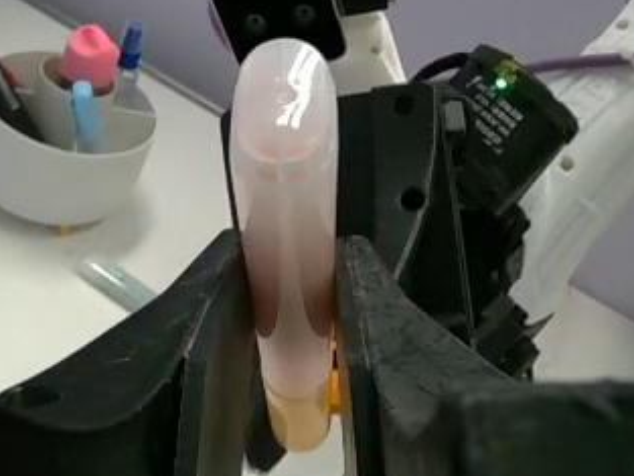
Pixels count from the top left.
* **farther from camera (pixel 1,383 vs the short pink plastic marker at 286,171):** pixel 1,383
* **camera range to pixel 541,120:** 0.32 m
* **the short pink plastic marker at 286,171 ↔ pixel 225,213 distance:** 0.69 m
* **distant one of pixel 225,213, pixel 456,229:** pixel 225,213
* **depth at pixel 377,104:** 0.26 m
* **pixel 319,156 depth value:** 0.11 m
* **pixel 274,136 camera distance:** 0.10 m
